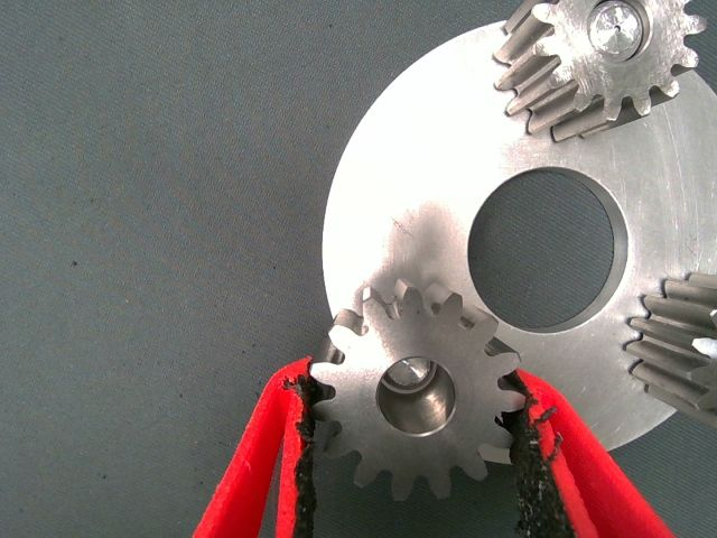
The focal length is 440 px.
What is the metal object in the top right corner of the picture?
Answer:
A gear on a pin
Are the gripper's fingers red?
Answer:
Yes, with black inner edges
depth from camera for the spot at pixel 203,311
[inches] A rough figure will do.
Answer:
5 inches
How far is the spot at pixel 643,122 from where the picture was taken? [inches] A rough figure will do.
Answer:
5 inches
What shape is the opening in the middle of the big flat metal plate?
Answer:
Round
